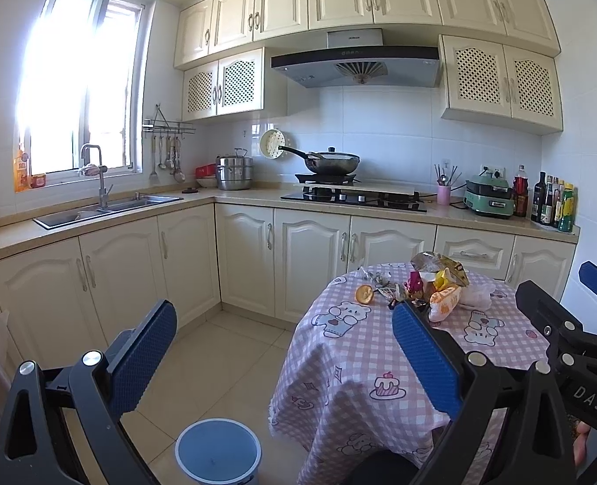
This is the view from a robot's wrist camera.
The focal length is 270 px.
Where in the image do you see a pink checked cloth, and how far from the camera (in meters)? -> (x=372, y=362), 0.38 m
